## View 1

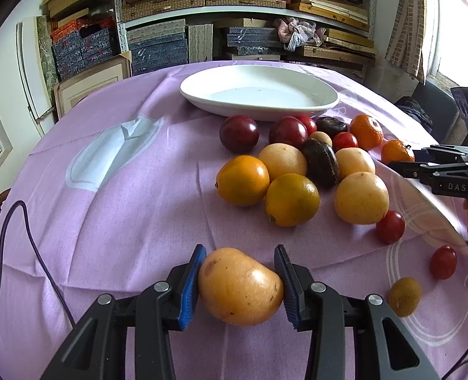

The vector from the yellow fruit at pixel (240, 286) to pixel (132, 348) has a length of 8.8 cm.
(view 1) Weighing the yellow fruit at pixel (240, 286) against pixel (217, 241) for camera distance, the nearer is the yellow fruit at pixel (240, 286).
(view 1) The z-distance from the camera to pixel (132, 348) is 8.1 cm.
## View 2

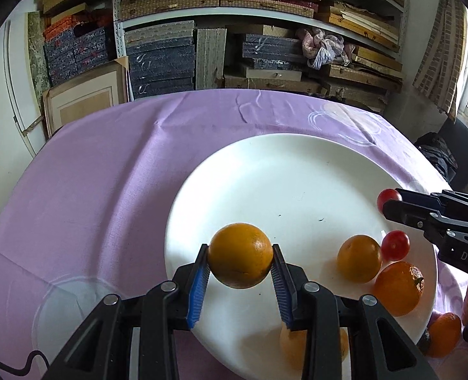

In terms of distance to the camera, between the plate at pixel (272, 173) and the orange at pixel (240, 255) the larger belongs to the plate.
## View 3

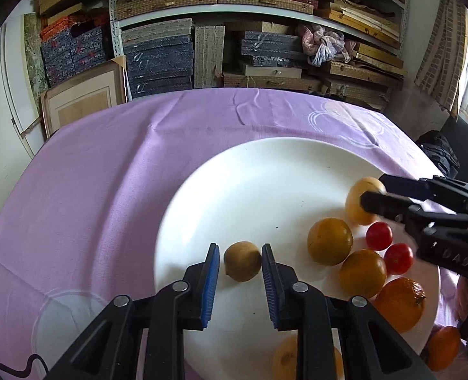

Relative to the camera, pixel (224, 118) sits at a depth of 32.2 cm.
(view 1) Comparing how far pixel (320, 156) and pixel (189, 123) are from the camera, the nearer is pixel (320, 156).
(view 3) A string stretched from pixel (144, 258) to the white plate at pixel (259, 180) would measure 13.4 cm.
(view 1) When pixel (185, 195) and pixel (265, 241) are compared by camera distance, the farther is pixel (185, 195).
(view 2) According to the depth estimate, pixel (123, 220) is 17.2 cm from the camera.
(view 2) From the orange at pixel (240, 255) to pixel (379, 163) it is 30.3 cm.
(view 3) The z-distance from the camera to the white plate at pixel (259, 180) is 20.0 cm.
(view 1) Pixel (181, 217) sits 15.0 cm from the camera.
